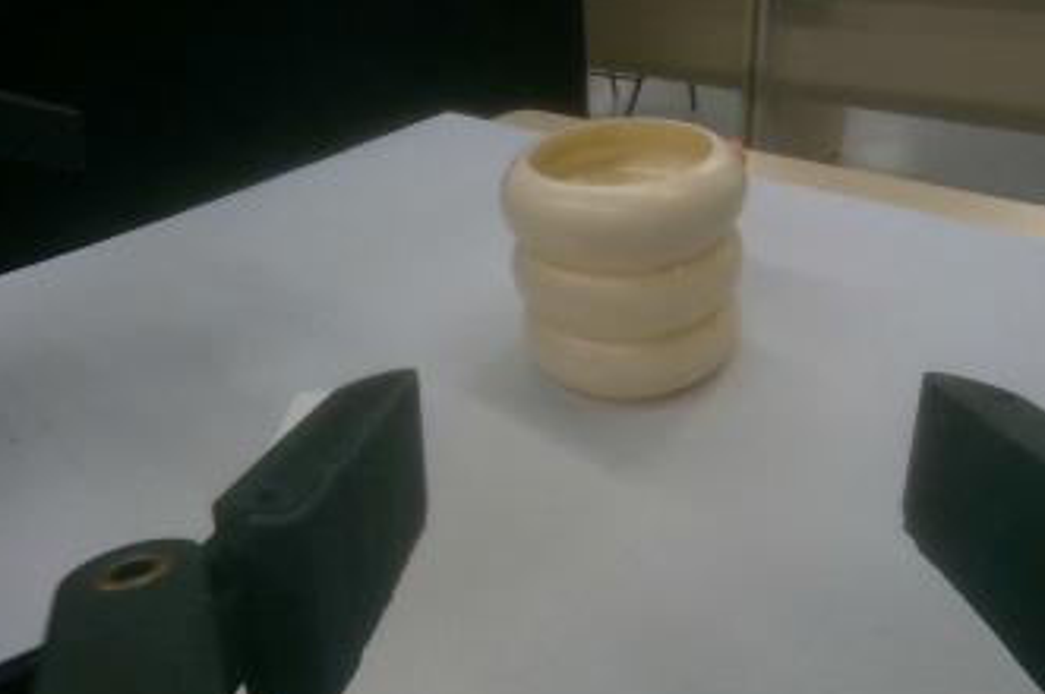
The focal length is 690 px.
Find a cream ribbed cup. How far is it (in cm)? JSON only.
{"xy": [623, 190], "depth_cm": 25.4}
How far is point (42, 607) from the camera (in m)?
0.23
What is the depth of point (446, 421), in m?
0.30
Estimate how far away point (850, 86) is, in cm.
166.2
